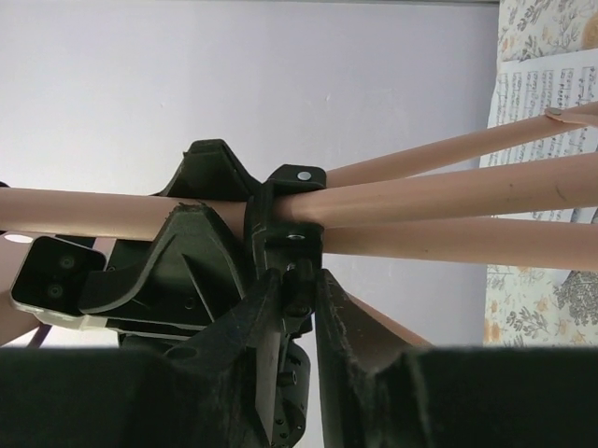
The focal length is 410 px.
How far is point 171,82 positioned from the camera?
2.420 feet

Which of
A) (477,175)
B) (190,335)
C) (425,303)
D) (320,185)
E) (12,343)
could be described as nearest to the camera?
(477,175)

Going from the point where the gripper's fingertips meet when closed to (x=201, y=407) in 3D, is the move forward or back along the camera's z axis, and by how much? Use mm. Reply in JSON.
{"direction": "back", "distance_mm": 100}

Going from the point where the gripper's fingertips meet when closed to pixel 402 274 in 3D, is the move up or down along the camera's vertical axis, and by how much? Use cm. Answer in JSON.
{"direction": "down", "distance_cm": 6.8}

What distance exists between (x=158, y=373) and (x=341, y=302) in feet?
0.243

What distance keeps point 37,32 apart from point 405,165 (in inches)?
33.30

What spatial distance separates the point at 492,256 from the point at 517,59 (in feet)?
1.837

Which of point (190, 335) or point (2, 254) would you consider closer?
point (190, 335)

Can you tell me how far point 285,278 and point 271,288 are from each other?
20 mm

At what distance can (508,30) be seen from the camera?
24.39 inches

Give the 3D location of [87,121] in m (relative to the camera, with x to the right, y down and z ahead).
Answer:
(-0.389, -0.188, 0.742)

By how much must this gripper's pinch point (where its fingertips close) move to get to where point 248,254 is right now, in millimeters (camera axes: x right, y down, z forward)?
(-19, -8, 6)

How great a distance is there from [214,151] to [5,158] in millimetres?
797

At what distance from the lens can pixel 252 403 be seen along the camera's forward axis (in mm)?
72

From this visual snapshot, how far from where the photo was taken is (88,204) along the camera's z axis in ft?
0.530

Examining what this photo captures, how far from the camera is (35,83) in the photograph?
751 millimetres

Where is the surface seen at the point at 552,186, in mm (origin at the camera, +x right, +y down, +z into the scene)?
(63, -9, 99)

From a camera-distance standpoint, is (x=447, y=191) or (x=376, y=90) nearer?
(x=447, y=191)

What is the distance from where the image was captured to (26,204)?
0.162 meters

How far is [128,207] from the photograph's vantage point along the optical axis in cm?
16.2

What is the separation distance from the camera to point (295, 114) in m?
0.722

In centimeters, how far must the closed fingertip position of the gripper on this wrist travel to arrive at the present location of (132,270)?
8.7

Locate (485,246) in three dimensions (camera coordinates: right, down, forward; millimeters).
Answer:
(69, 9, 149)

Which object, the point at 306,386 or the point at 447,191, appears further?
the point at 306,386

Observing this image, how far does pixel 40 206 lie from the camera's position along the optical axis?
0.162 metres

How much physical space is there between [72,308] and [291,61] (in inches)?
24.22

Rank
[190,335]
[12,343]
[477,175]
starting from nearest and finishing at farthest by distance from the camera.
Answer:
1. [477,175]
2. [190,335]
3. [12,343]
